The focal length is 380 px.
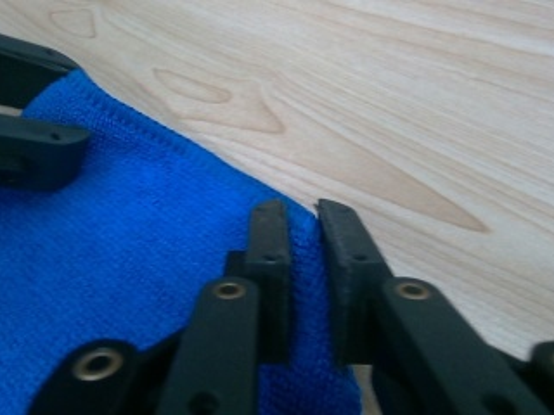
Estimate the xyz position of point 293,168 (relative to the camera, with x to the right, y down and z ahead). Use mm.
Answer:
(5, -13, 127)

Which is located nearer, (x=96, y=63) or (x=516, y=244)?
(x=516, y=244)

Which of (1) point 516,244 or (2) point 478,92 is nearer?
(1) point 516,244

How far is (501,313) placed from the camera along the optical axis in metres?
0.103

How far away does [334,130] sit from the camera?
0.132 m

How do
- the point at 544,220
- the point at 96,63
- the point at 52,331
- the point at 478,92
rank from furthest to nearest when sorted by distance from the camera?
the point at 96,63, the point at 478,92, the point at 544,220, the point at 52,331

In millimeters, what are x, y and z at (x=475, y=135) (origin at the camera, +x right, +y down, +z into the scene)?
(66, -24, 127)

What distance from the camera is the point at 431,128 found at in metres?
0.130

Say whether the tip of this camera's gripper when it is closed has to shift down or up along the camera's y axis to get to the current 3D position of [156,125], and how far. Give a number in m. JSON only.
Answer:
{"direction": "up", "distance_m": 0.034}

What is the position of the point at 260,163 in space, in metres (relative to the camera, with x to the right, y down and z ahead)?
(-0.006, -0.015, 0.129)

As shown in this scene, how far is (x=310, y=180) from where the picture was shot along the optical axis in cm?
12.4

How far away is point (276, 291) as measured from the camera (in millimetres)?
74

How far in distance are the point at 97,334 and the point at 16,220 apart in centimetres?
4.5

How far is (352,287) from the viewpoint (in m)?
0.075

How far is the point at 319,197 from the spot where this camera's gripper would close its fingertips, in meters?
0.017

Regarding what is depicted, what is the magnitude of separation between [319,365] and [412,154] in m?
0.077

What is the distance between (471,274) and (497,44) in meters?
0.092

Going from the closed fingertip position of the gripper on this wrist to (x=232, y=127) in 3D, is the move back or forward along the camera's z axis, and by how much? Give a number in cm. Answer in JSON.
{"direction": "forward", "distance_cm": 2.3}

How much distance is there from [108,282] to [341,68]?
0.111 metres

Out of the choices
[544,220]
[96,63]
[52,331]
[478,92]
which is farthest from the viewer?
[96,63]

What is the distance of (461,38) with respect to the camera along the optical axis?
0.477ft

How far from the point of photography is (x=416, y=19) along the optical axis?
0.151 metres

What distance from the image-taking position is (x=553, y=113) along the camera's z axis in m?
0.129

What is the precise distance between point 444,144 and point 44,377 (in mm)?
133

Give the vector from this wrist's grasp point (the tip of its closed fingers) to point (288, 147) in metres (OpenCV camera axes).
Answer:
(-0.002, -0.029, 0.018)

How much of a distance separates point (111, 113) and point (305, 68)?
0.240ft

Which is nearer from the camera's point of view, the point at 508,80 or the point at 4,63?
the point at 4,63
